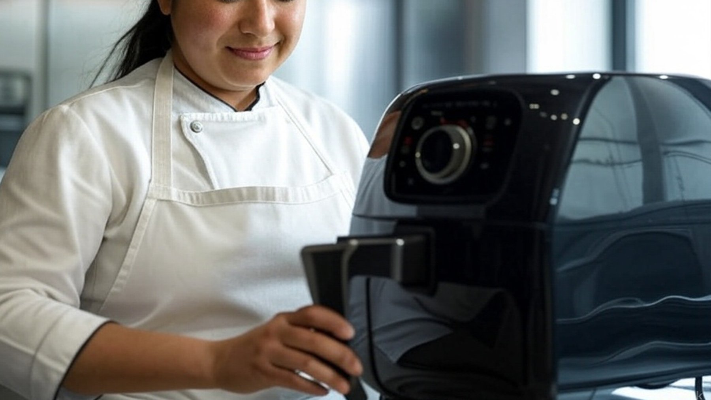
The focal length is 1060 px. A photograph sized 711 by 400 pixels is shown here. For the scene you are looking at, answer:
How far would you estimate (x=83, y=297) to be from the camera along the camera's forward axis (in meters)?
0.92

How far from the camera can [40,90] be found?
2.83 meters

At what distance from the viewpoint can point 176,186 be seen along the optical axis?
910mm

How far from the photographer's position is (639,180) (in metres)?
0.71

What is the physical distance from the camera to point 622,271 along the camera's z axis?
717mm

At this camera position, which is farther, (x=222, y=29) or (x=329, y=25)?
(x=329, y=25)

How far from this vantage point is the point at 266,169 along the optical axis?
0.97 m

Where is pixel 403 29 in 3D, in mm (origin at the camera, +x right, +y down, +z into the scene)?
(158, -564, 3482)

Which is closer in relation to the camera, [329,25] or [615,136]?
[615,136]

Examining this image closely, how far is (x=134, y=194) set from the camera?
2.91 ft

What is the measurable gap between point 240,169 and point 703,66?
175 cm

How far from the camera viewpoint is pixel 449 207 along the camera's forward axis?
2.14 feet

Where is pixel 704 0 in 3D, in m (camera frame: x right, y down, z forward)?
(0.82, -0.47, 2.50)

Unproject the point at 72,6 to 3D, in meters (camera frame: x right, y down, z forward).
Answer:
(-0.76, -0.52, 2.84)

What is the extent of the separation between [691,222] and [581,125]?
161 mm

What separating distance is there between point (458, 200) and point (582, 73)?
13cm

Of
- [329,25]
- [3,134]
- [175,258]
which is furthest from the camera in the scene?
[329,25]

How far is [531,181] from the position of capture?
2.07 ft

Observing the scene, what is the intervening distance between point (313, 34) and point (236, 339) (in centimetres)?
270

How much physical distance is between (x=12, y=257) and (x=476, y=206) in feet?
1.27

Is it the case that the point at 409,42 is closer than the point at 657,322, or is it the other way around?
the point at 657,322

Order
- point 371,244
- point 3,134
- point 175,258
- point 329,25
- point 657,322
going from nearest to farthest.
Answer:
point 371,244, point 657,322, point 175,258, point 3,134, point 329,25

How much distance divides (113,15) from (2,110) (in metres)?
0.40
